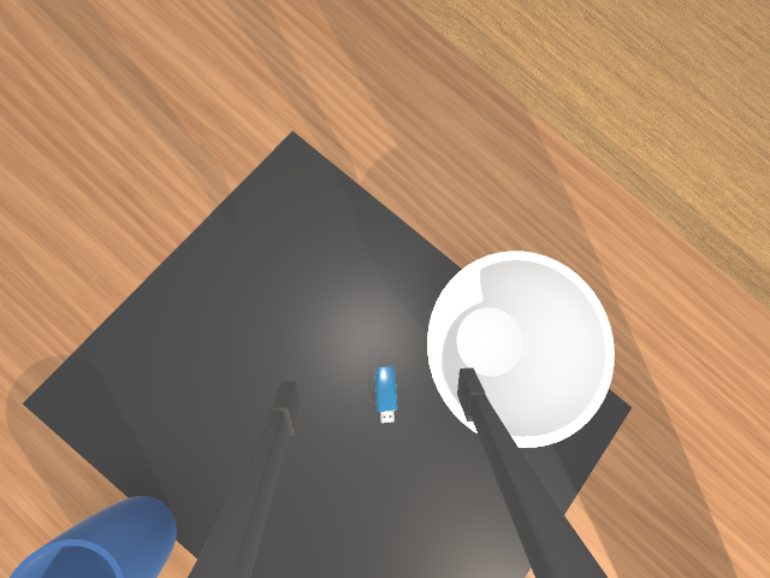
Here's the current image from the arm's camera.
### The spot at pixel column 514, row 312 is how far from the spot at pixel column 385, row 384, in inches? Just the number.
4

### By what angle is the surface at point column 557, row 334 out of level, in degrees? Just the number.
58

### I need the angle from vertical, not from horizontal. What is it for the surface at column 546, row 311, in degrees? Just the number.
32

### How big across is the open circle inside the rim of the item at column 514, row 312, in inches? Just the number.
3

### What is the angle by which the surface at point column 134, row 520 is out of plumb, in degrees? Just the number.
5

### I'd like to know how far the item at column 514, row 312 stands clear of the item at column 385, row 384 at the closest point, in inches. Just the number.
1

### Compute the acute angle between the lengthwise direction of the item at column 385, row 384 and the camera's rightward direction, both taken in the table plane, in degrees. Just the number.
87

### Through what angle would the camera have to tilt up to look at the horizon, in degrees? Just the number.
82

